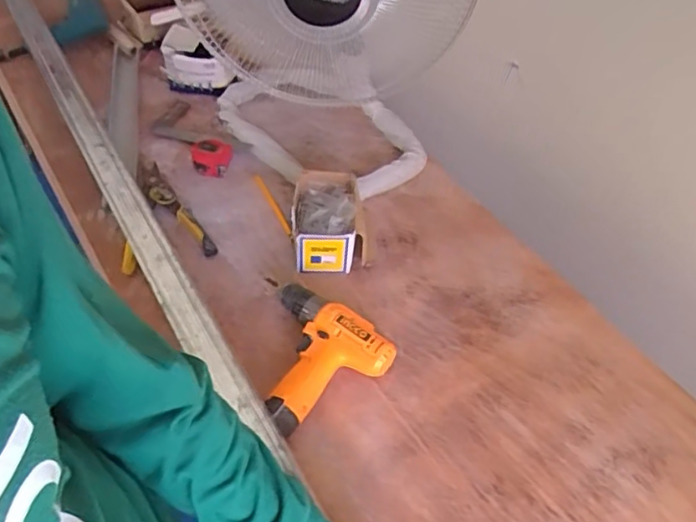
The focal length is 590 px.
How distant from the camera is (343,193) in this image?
895 millimetres

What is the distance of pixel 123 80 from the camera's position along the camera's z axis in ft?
3.881

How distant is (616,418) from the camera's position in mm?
747

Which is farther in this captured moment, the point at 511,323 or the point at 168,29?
the point at 168,29

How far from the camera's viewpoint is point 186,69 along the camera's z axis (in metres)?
1.128

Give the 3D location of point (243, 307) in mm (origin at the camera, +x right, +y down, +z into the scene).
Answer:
(-150, 67, 860)

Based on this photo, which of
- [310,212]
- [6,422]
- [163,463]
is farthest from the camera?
[310,212]

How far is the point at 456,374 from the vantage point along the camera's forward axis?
0.791 m

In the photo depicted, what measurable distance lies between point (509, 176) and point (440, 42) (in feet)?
2.498

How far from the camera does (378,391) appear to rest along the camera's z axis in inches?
30.19

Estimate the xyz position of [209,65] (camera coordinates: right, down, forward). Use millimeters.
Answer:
(-255, -361, 1100)

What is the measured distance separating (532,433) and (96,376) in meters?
0.554

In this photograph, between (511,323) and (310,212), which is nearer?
(511,323)

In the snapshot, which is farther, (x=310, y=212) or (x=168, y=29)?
(x=168, y=29)

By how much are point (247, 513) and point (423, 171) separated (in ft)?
2.252

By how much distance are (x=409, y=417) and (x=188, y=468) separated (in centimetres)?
35.3

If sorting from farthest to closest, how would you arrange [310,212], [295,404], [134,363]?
[310,212]
[295,404]
[134,363]

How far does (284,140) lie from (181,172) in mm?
193

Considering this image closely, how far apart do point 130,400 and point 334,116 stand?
0.804m

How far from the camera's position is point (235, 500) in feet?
1.605

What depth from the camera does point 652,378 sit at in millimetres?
794

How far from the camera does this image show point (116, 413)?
412mm

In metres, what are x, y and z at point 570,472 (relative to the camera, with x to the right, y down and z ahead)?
(0.270, 0.257, 0.704)
